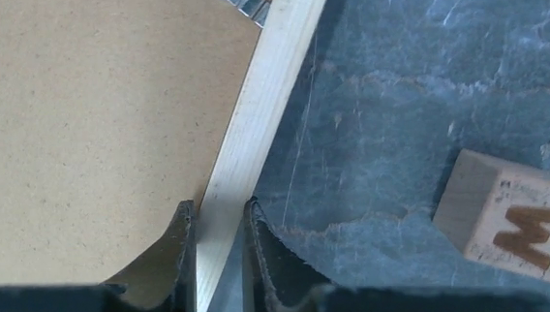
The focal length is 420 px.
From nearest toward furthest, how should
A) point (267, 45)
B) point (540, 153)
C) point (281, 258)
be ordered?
point (281, 258)
point (267, 45)
point (540, 153)

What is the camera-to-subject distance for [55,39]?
141 millimetres

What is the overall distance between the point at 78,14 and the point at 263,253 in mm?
108

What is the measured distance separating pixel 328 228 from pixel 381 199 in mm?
22

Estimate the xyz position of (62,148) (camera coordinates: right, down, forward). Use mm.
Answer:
(-81, -3, 152)

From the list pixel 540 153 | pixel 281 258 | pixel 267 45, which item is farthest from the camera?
pixel 540 153

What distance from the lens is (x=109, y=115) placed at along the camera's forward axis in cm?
15.1

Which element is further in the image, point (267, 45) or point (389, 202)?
point (389, 202)

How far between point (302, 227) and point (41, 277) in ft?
0.355

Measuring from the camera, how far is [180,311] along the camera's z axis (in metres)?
0.069

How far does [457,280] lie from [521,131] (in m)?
0.060

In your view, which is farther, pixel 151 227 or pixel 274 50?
pixel 151 227

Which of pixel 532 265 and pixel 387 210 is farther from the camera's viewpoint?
pixel 387 210

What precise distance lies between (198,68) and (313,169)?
0.186 feet

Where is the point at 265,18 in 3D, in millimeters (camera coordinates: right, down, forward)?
(-3, -45, 140)

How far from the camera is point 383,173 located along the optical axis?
6.31 inches

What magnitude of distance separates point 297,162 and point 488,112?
0.068m

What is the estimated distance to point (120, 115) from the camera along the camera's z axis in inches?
5.96

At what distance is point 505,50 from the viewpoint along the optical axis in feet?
0.492

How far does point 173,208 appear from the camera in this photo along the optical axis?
0.160 meters

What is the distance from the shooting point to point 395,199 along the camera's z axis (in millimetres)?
162

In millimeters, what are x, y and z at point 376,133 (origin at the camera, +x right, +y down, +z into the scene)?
(36, -8, 157)

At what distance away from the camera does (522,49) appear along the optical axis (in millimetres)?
150
